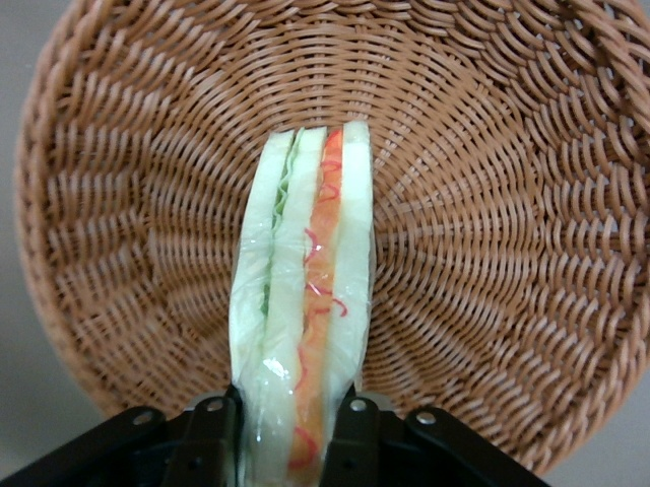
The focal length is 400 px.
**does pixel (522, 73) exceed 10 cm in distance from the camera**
yes

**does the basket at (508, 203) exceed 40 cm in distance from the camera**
no

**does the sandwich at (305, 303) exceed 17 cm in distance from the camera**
no

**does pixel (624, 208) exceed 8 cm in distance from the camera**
yes

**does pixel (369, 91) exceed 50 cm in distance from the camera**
no

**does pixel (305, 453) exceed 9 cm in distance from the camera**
yes

